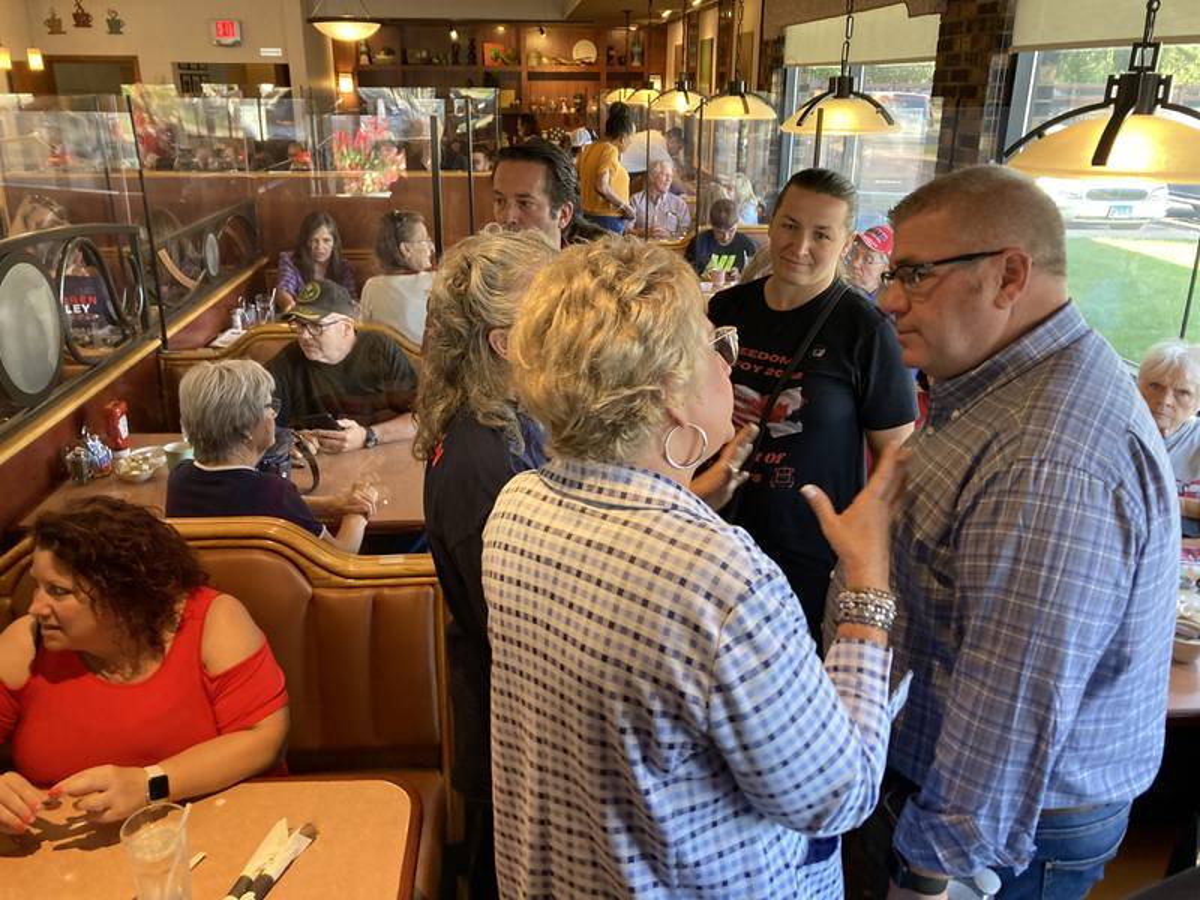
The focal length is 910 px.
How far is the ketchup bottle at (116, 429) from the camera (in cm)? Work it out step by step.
Edge pixels: (115, 400), (120, 452)
True size ≈ 17.4 cm
Size in pixels = sqrt((120 - 115)^2 + (452 - 400)^2) = 52 px
Depth = focal length * true size / size in pixels = 910 * 17.4 / 52 = 304.5 cm
